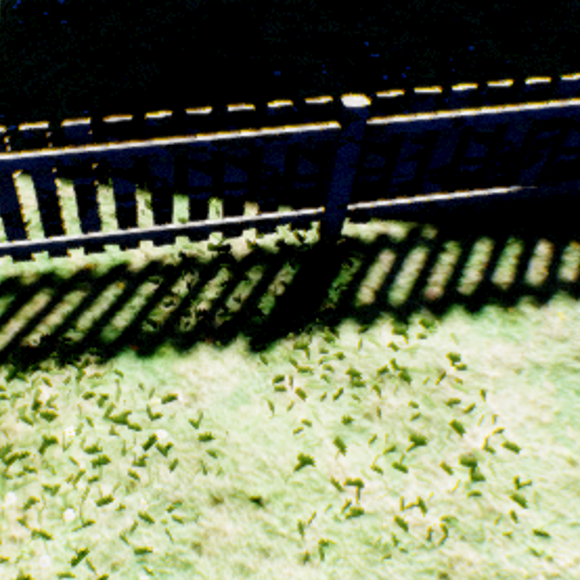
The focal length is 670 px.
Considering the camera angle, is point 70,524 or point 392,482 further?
point 392,482

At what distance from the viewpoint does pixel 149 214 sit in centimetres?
555

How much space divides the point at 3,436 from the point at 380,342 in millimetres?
2629

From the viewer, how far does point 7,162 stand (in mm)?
4188

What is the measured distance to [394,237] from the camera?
18.6 feet

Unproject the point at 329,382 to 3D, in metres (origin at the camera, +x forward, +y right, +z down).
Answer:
(4.65, 0.23, 0.60)

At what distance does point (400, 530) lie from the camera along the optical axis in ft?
13.4

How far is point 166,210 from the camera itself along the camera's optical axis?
4952 mm

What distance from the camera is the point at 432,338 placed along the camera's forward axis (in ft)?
16.5

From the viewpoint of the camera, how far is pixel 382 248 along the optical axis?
18.3 feet

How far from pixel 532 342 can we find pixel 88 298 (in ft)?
10.6

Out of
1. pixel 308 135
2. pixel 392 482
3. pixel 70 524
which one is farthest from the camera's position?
pixel 308 135

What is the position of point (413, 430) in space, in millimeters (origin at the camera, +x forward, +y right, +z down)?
(4519, 739, 866)

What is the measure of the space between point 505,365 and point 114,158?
120 inches

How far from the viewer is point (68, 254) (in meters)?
5.02

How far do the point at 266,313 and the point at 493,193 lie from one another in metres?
2.17

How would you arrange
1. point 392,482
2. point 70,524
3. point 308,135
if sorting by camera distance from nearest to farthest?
point 70,524 < point 392,482 < point 308,135

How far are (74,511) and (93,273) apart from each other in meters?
1.92

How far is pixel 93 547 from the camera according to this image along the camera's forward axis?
375cm

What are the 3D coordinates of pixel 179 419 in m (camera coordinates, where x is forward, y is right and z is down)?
(4.34, -0.74, 0.82)

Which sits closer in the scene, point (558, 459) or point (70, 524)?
point (70, 524)

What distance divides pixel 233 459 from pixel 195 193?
1918 mm
